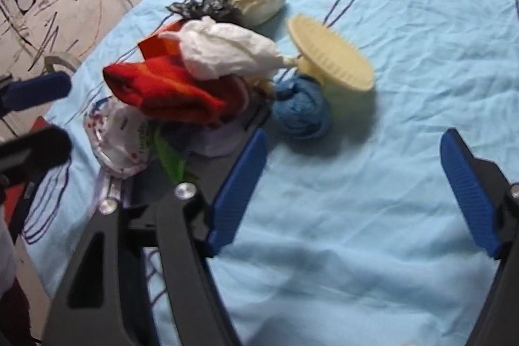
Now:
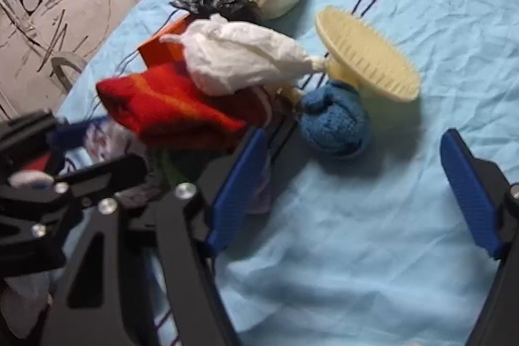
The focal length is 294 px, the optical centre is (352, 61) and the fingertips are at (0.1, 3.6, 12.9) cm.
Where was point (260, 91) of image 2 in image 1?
[240, 81]
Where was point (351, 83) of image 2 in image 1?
[316, 77]
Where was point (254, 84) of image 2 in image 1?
[236, 72]
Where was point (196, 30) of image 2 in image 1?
[189, 28]
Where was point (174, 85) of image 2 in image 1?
[170, 71]
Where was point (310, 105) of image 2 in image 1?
[280, 92]
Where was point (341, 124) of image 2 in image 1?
[304, 107]
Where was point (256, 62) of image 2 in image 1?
[237, 55]
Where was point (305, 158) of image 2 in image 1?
[275, 138]
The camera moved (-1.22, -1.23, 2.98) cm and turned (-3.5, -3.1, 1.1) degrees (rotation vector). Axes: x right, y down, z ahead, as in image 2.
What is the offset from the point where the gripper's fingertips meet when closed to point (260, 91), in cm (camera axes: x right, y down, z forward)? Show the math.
In image 1: (240, 81)
Lens distortion: small
Without the rotation = (240, 81) rotated by (3.5, 3.1, -1.1) degrees = (258, 65)
Parallax in y = 65 − 91 = -26 px
Pixels from centre = 65 − 61 = 4 px
Depth = (focal length × move down − pixels from centre × move ahead) / parallax = (294 × (-1.23) − 4 × 2.98) / (-26) = (-361.62 − 11.92) / (-26) = -373.54 / (-26) = 14.4 cm
Right of the camera ≈ -4.7 cm
Down from the camera ≈ 1.5 cm
Offset = (right, down, depth) − fingertips = (-4.7, 1.5, 14.4) − (0.1, 3.6, 12.9) = (-4.8, -2.1, 1.5) cm
Is that point where the fingertips would close? no
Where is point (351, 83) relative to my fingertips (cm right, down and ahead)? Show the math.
In image 1: (316, 77)
Lens distortion: small
Without the rotation = (316, 77) rotated by (3.5, 3.1, -1.1) degrees = (332, 60)
Parallax in y = 60 − 83 = -23 px
Pixels from centre = 60 − 61 = -1 px
Depth = (focal length × move down − pixels from centre × move ahead) / parallax = (294 × (-1.23) − (-1) × 2.98) / (-23) = (-361.62 − (-2.98)) / (-23) = -358.64 / (-23) = 15.6 cm
Right of the camera = (x − centre x) × depth / focal length = (351 − 352) × 15.6 / 294 = -0.1 cm
Down from the camera = (y − centre y) × depth / focal length = (83 − 61) × 15.6 / 294 = 1.2 cm
Offset = (right, down, depth) − fingertips = (-0.1, 1.2, 15.6) − (0.1, 3.6, 12.9) = (-0.2, -2.4, 2.7) cm
Is that point where the fingertips would close? no
